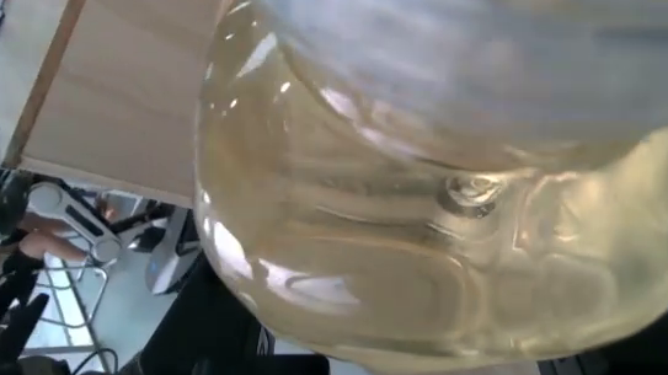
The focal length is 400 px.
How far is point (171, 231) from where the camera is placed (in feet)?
6.102

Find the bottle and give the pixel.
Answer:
[453, 209]

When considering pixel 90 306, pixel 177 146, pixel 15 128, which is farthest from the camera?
pixel 90 306

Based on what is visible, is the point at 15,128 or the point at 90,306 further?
the point at 90,306

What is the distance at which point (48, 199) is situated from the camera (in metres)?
1.636

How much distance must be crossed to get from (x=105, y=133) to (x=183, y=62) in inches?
6.58

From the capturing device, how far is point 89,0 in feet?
1.895

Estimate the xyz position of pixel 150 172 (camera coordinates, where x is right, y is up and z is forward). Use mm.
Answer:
(-308, 25, 694)

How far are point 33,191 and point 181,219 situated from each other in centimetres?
54.6

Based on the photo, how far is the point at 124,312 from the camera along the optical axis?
7.924 feet

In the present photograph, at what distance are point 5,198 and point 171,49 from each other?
44.86 inches

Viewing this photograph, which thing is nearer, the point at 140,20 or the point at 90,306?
the point at 140,20

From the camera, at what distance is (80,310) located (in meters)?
2.896

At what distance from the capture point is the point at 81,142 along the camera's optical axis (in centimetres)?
62.1

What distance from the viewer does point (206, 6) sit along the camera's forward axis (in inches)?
25.93

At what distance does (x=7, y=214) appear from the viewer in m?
1.355

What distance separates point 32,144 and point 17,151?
20 millimetres

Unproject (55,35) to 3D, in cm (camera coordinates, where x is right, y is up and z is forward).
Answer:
(-38.3, 21.1, 56.8)
